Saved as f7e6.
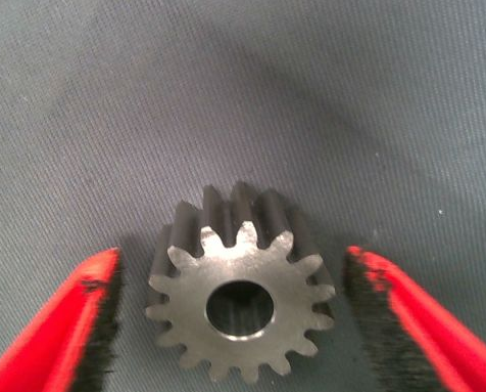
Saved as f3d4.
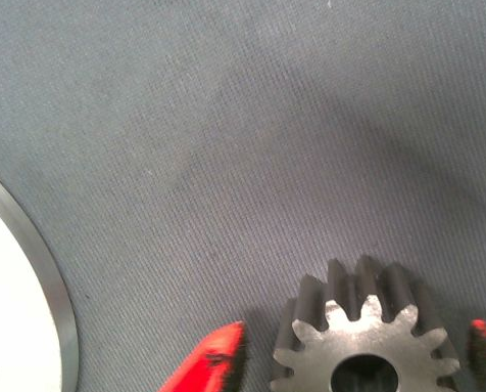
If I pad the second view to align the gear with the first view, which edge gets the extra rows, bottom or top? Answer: bottom
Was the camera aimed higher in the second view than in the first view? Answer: yes
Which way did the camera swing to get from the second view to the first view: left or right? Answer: right
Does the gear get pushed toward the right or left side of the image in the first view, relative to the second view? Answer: left
